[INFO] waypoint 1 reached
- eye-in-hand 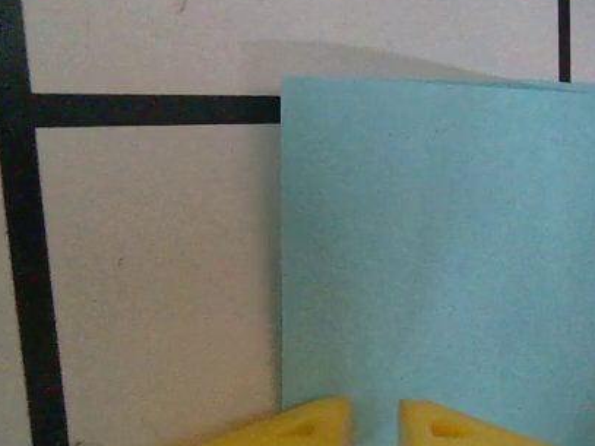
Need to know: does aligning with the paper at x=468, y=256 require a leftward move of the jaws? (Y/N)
N

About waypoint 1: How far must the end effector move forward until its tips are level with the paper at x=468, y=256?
1.0 in

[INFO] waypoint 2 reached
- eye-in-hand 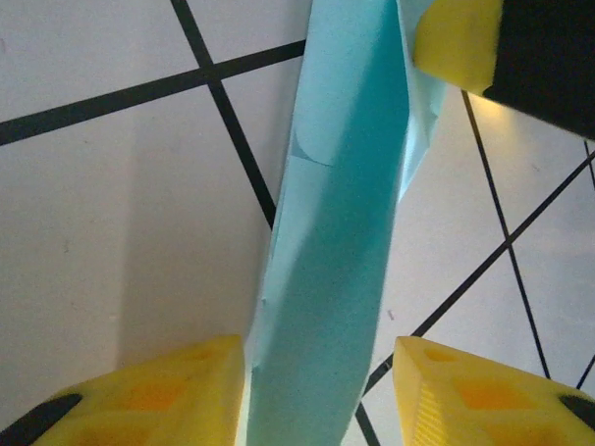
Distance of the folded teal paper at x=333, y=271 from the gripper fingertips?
0.9 in

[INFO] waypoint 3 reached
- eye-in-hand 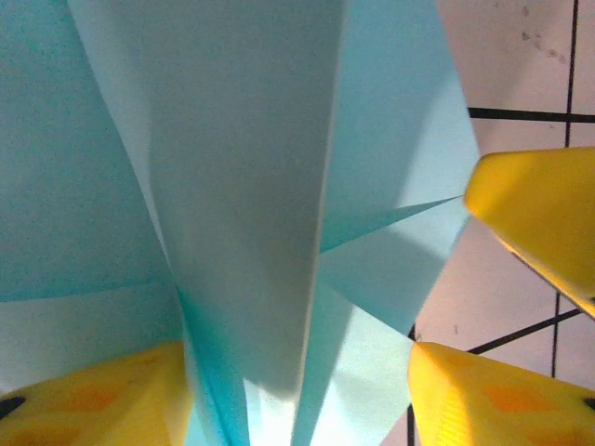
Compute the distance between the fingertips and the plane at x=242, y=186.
1.8 in

